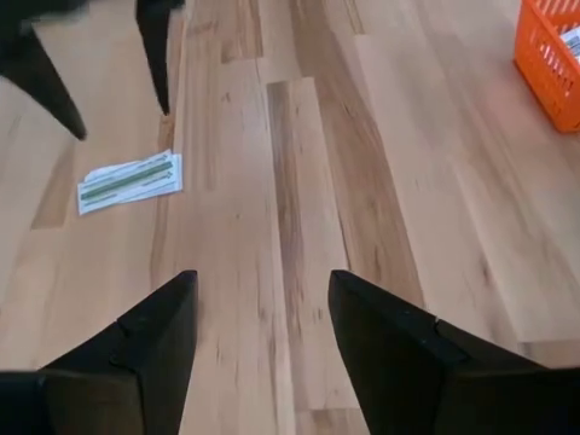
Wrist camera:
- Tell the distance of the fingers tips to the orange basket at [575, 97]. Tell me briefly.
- My estimate: 276 millimetres.
